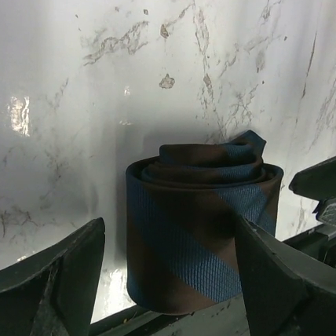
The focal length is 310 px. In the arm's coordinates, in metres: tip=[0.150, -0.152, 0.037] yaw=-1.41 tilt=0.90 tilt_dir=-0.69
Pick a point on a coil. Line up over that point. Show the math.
Coil: pixel (199, 231)
Going straight down, the gripper lands at: (169, 224)
Gap right in the picture: about 0.005 m
Gap up in the picture: about -0.001 m
Picture right, in the arm's axes = (cos(yaw), sin(yaw)) = (cos(-1.41), sin(-1.41)) = (0.160, -0.987)
Picture up, in the arm's axes = (-sin(yaw), cos(yaw)) = (0.987, 0.160)
Move = gap right * picture right + gap up * picture up = 0.005 * (0.160, -0.987) + (-0.001) * (0.987, 0.160) = (0.000, -0.005) m
Goal = tip + move = (0.150, -0.152) + (0.000, -0.005) = (0.150, -0.157) m
Distance to move = sqrt(0.000^2 + (-0.005)^2) = 0.005 m
Lined up already (within 0.02 m)? 0.005 < 0.02, so yes
